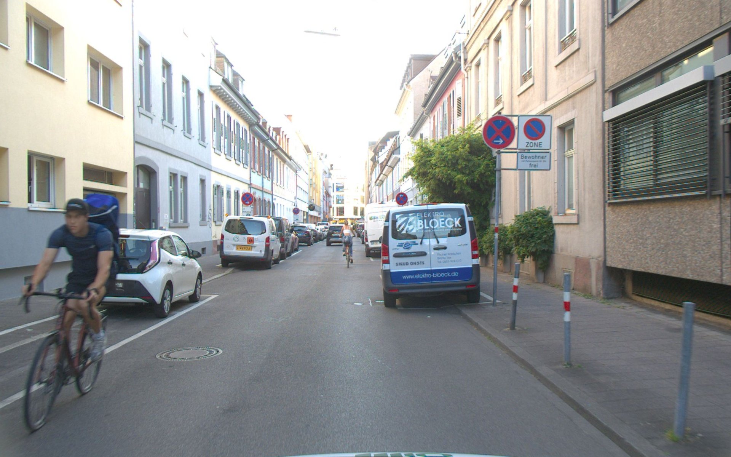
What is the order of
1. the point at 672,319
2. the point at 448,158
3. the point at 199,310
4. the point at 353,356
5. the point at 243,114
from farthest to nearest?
the point at 243,114 → the point at 448,158 → the point at 199,310 → the point at 672,319 → the point at 353,356

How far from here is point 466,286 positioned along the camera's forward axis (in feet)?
36.3

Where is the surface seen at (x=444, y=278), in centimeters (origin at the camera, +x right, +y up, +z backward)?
(134, -93, -1121)

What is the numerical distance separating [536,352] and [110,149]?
1379 centimetres

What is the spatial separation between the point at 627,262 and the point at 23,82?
12103 mm

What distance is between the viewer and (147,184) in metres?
21.5

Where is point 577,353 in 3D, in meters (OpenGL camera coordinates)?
(2.35, -1.40, -7.03)

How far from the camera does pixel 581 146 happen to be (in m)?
12.6

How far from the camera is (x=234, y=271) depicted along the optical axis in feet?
71.6

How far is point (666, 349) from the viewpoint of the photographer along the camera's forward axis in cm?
711

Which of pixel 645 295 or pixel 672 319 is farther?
pixel 645 295

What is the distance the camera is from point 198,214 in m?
27.3

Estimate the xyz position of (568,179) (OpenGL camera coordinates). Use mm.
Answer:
(4480, 984, -13987)

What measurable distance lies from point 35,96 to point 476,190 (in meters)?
13.1

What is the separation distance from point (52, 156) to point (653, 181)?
40.3 ft

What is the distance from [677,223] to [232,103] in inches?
1133

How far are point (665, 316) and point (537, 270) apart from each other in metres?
5.92

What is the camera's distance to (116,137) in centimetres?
1741

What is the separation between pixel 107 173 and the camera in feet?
58.4

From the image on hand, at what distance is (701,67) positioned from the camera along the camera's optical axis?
7.98 metres

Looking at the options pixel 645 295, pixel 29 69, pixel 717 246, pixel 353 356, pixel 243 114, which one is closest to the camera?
pixel 353 356

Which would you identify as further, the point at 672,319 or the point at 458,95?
the point at 458,95

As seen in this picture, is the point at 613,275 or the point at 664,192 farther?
the point at 613,275
